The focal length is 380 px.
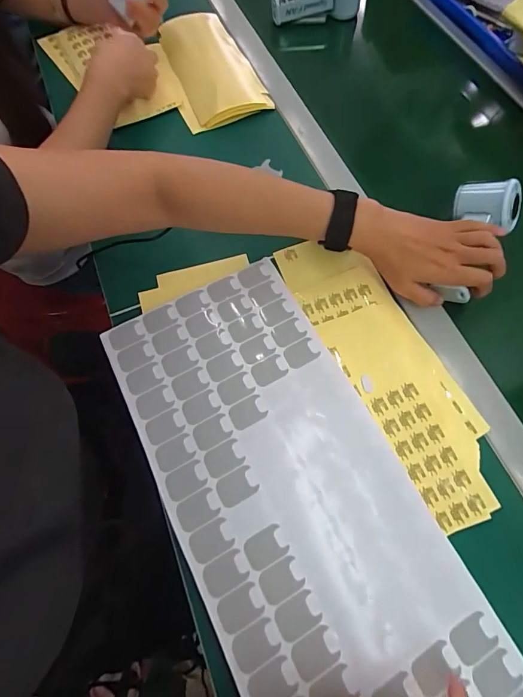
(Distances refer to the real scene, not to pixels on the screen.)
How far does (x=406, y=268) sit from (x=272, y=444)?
0.712 ft

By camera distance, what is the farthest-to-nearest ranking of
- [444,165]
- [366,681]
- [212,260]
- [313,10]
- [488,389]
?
1. [444,165]
2. [313,10]
3. [212,260]
4. [488,389]
5. [366,681]

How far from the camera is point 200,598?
0.325 meters

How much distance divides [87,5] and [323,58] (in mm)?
399

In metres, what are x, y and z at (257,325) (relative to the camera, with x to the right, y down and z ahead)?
(-0.002, -0.028, 0.399)

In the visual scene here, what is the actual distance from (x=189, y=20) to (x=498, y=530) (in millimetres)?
793

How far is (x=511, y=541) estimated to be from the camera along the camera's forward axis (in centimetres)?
32.7

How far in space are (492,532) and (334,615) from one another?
15.2 centimetres

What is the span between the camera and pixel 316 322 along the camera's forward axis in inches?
15.59

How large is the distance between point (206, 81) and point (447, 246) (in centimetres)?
45.6

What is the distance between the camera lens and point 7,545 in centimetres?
24.6

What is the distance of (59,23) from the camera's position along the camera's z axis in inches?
22.51

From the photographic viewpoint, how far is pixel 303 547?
0.328 metres

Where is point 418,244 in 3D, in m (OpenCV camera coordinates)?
(0.160, -0.107, 0.360)

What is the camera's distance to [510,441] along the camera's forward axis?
0.358 metres

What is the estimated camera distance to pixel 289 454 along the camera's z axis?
34.9 cm

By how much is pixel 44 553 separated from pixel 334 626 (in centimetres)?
21.8

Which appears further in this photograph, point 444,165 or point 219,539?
point 444,165

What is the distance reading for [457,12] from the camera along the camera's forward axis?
0.567m

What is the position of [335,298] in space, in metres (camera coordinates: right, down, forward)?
(0.083, -0.058, 0.402)

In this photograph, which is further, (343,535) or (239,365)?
(239,365)

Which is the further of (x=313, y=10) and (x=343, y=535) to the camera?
(x=313, y=10)

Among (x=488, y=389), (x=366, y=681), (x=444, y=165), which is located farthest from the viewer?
(x=444, y=165)
